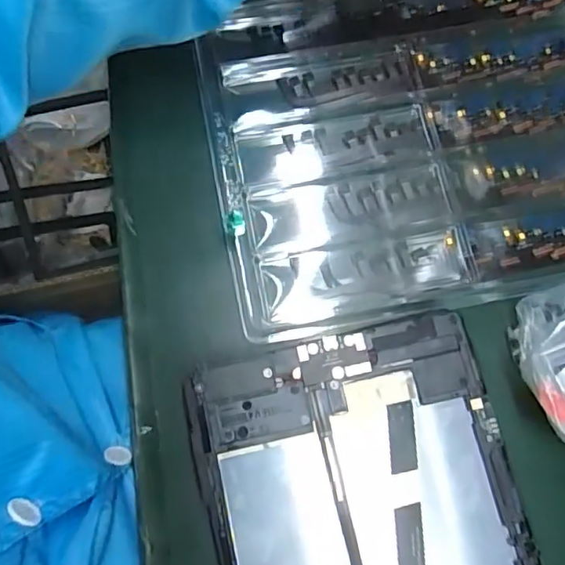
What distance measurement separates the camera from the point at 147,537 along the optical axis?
0.294 metres

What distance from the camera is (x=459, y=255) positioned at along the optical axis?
0.334 meters

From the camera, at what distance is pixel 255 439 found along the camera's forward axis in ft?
0.942

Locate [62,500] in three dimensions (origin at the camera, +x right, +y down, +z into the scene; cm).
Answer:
(-13.1, 12.9, 33.3)

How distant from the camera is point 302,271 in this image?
0.329 m

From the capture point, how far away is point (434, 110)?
0.356 meters

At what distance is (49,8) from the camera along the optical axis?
0.269 meters

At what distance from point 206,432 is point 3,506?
11.5 cm

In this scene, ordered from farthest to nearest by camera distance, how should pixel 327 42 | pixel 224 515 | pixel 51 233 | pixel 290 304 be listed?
pixel 51 233, pixel 327 42, pixel 290 304, pixel 224 515

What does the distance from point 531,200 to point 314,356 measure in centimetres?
17.4

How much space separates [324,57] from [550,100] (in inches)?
5.98

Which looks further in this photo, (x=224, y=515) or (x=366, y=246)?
(x=366, y=246)

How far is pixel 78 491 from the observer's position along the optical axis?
347mm

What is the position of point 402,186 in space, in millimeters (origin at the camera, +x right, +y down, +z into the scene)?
(75, -61, 346)

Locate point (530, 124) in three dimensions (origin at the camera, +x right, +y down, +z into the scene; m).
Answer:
(0.161, -0.103, 0.359)

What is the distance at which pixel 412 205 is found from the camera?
345mm

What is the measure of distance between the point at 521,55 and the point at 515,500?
0.280 metres

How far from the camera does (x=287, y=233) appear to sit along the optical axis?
0.332 meters

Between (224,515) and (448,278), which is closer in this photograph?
(224,515)

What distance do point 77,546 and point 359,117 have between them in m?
0.312

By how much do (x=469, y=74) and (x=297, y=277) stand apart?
0.599 feet

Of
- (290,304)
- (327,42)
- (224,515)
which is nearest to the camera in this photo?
(224,515)
